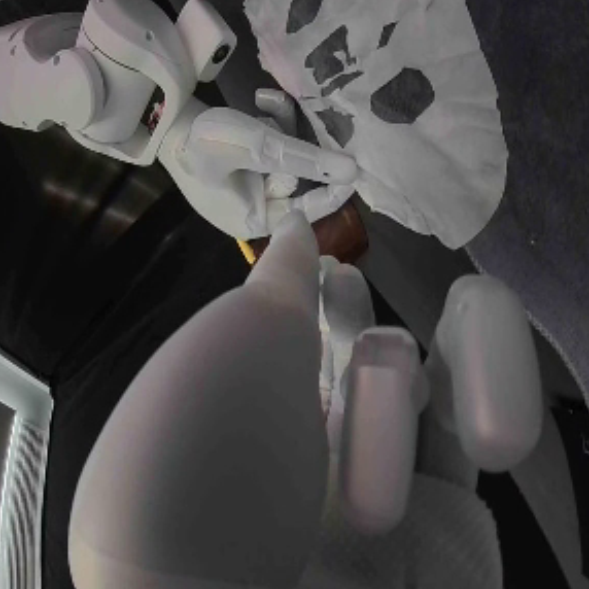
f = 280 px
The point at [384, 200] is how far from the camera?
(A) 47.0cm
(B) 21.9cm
B
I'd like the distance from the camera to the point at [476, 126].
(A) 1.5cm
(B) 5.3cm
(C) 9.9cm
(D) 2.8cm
C
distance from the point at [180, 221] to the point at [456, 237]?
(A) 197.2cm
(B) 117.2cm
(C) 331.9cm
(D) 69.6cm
B
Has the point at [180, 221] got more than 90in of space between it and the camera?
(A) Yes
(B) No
B
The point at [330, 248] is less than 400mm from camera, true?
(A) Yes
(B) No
A
